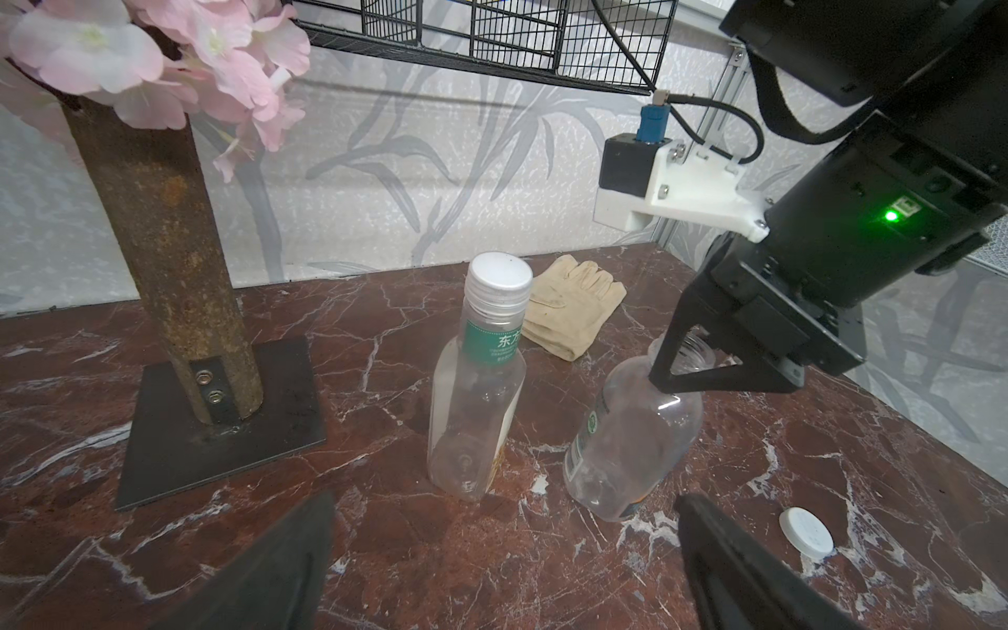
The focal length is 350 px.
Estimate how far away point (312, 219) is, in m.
0.493
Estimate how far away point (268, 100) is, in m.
0.168
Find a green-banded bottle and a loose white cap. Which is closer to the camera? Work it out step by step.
Green-banded bottle: at (479, 382), depth ≈ 23.4 cm
Loose white cap: at (806, 532), depth ≈ 33.6 cm
Compare the depths: 23.4 < 33.6
Answer: green-banded bottle
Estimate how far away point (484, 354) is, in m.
0.228
